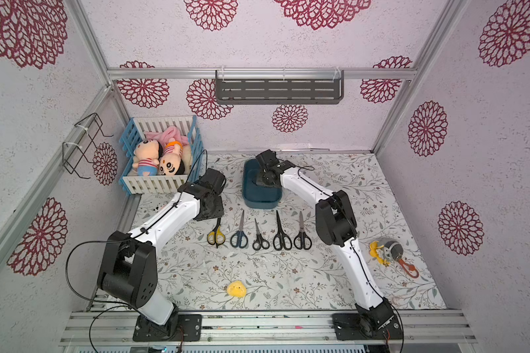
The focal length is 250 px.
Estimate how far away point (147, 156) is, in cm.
104.4
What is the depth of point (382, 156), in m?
1.251
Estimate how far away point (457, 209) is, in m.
0.802
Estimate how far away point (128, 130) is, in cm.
109.7
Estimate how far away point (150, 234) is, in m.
0.481
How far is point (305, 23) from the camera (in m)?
0.848
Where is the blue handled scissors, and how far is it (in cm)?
(239, 239), 94.8 cm
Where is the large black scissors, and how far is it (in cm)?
(282, 241), 93.5 cm
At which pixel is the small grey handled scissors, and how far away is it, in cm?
(265, 244), 93.2 cm
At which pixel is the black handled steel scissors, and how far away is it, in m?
(302, 240), 0.936 m
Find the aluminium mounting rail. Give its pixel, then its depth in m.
(88, 328), 0.698 m
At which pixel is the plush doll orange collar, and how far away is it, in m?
(170, 163), 1.004 m
